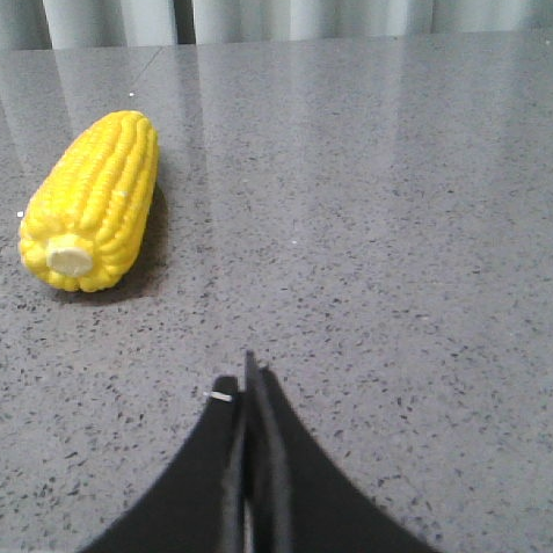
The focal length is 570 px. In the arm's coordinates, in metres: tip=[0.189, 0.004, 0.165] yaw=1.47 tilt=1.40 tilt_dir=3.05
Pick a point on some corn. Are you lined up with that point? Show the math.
Corn: pixel (92, 201)
Where the gripper would land if lowered vertically: below the picture
Offset right in the picture ≈ -0.063 m
Offset up in the picture ≈ 0.130 m
Picture right, in the arm's axes = (cos(yaw), sin(yaw)) = (cos(1.47), sin(1.47)) = (0.101, 0.995)
Picture up, in the arm's axes = (-sin(yaw), cos(yaw)) = (-0.995, 0.101)
Move = offset right * picture right + offset up * picture up = -0.063 * (0.101, 0.995) + 0.130 * (-0.995, 0.101) = (-0.136, -0.050) m
Target = tip + move = (0.189, 0.004) + (-0.136, -0.050) = (0.053, -0.046) m
Distance to move = sqrt((-0.136)^2 + (-0.050)^2) = 0.145 m
Lined up (within 0.02 m)? 0.145 >= 0.02, so no
